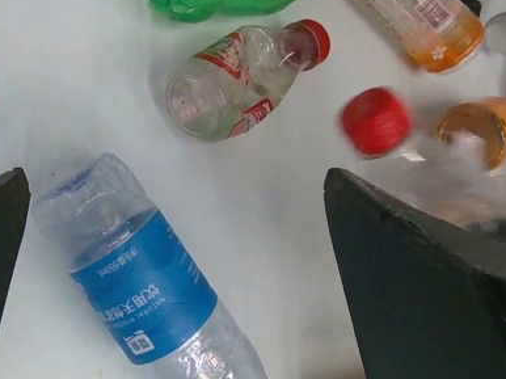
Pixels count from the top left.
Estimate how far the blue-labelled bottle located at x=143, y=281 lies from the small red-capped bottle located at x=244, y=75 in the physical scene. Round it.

Straight line: 16 cm.

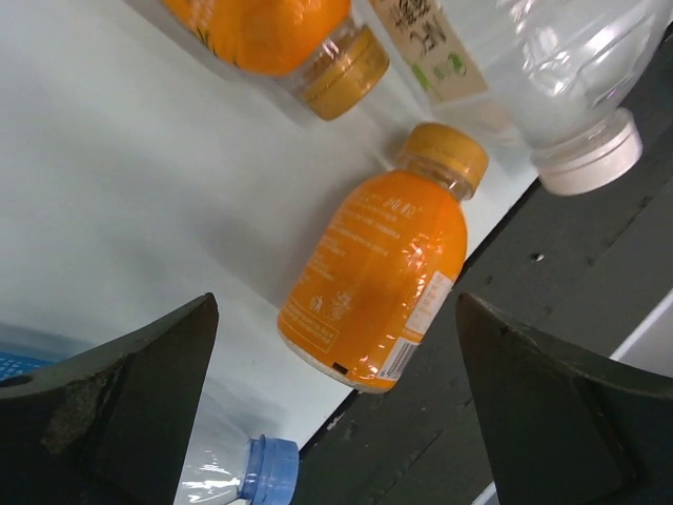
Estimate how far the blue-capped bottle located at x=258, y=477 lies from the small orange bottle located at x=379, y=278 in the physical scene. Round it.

Straight line: 12 cm.

